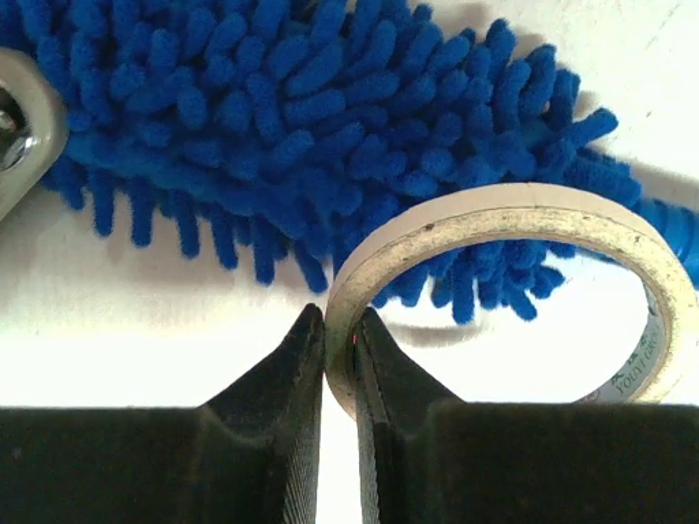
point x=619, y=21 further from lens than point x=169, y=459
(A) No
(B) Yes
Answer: B
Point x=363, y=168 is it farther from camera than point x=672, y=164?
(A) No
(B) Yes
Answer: A
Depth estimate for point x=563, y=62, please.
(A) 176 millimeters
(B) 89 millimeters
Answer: A
